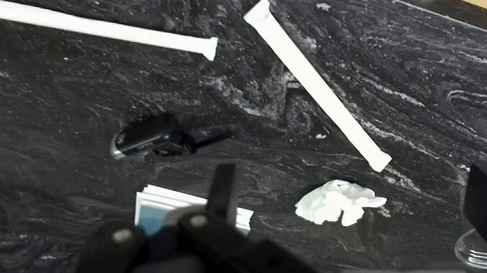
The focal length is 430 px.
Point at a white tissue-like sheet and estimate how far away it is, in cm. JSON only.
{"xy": [340, 196], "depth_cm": 51.2}
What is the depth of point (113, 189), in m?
0.59
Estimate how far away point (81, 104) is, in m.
0.47
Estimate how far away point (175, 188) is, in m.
0.58
